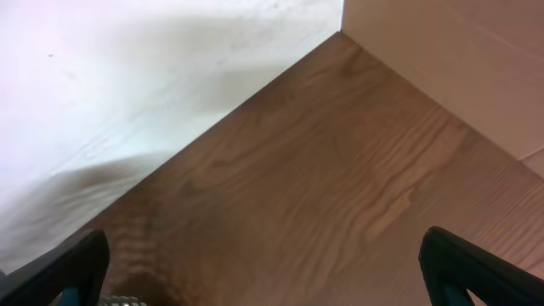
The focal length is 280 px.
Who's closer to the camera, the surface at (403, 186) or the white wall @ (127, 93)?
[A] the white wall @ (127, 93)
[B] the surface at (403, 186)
[A]
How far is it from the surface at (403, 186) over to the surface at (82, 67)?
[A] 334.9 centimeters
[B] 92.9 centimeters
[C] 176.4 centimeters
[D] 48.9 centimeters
[D]
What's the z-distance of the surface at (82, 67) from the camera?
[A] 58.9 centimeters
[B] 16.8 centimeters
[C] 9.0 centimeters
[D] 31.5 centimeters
[D]
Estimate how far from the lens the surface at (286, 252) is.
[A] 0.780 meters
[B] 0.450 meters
[B]
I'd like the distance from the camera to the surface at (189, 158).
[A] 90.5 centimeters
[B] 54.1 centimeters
[B]
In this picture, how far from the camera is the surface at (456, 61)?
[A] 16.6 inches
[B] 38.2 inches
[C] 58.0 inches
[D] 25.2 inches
[A]
